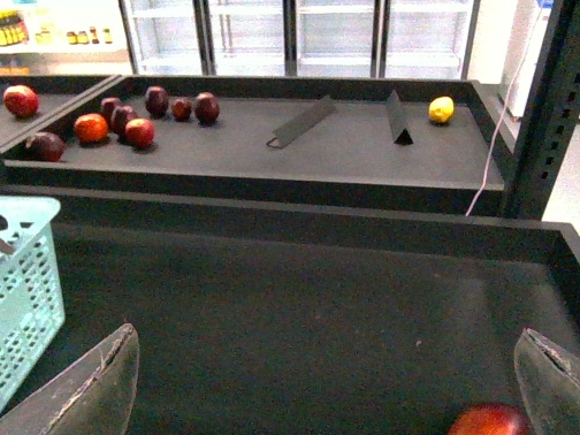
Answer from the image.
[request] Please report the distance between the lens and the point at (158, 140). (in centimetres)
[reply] Maybe 124.4 cm.
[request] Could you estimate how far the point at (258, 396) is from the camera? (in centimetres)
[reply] It's about 55.5 cm away.
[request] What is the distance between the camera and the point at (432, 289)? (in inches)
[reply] I'd estimate 28.5 in.
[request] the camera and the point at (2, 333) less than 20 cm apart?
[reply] no
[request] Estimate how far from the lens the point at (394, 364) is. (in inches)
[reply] 23.4 in or so.
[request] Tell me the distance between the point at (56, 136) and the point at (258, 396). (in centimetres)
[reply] It comes to 88.4 cm.
